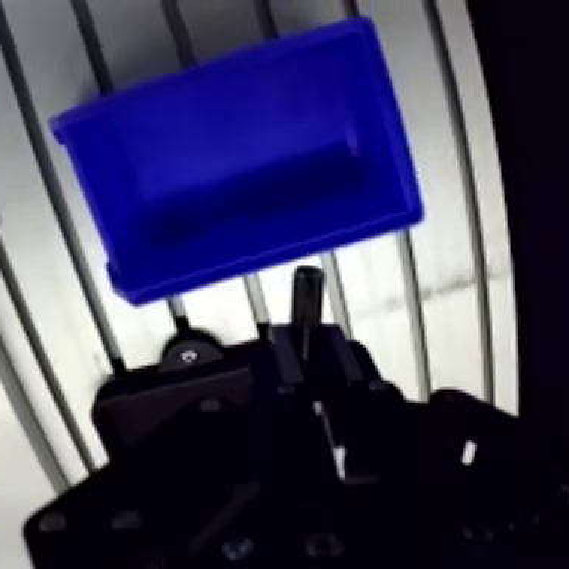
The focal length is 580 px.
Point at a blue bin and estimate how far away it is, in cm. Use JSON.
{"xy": [242, 159], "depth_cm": 33.2}
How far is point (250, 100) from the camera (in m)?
0.319
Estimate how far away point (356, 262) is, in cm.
35.5
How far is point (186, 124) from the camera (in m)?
0.326
